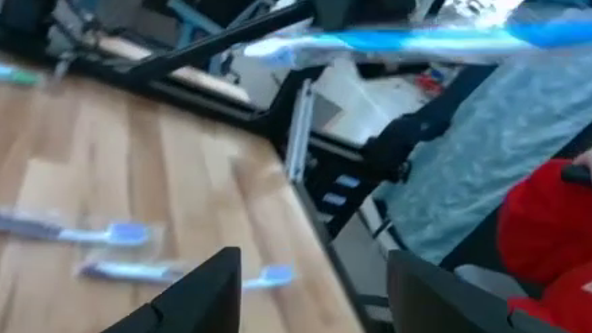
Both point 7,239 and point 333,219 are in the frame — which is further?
point 333,219

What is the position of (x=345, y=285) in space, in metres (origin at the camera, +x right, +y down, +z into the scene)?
(0.053, 0.129, 0.470)

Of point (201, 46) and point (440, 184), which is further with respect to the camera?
point (440, 184)

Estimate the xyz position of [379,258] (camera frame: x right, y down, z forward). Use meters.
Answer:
(0.477, 0.529, 2.510)

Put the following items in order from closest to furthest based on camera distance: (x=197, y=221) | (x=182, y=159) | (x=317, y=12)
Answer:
(x=317, y=12)
(x=197, y=221)
(x=182, y=159)

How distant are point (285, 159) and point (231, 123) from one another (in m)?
0.10

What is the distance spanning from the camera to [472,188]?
2.34 meters

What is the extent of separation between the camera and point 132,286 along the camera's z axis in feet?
1.05

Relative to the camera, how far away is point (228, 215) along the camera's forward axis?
1.522 ft

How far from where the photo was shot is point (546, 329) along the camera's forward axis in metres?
0.07

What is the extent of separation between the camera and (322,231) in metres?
0.54

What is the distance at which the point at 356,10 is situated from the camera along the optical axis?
0.849 feet

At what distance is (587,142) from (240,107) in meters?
1.78

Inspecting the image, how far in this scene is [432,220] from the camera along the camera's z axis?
8.168ft

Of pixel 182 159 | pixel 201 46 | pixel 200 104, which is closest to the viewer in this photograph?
pixel 182 159

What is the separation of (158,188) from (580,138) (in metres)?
2.01

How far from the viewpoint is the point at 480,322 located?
0.07m

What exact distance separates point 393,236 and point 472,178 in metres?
0.58

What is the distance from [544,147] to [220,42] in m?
1.97

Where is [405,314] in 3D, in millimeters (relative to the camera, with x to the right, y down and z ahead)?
(22, 31, 89)

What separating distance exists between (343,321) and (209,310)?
371 millimetres

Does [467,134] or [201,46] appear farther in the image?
[467,134]

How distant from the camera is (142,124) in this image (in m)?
0.52
